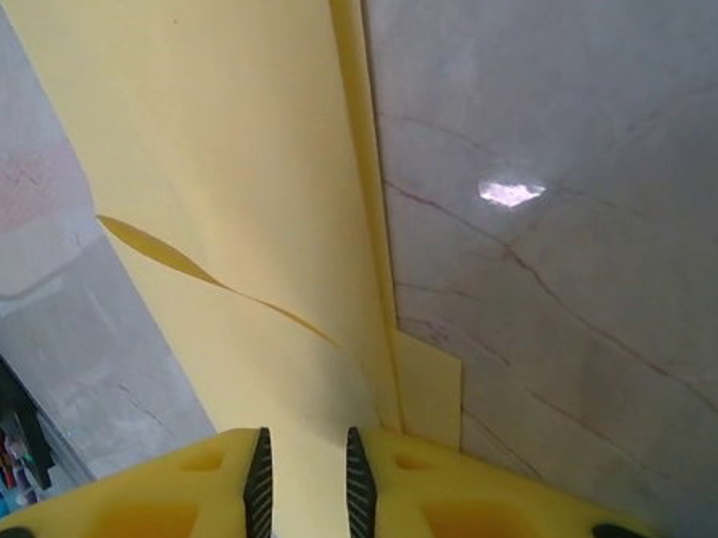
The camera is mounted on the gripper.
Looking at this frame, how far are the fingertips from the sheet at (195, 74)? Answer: Roughly 5.8 centimeters.
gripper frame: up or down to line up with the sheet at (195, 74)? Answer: Up.
